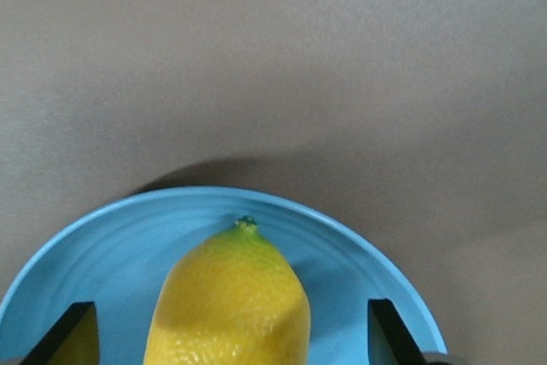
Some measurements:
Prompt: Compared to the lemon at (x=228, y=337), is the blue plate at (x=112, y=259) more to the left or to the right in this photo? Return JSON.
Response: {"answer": "left"}

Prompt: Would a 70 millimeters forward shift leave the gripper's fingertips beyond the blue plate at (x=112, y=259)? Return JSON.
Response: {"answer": true}

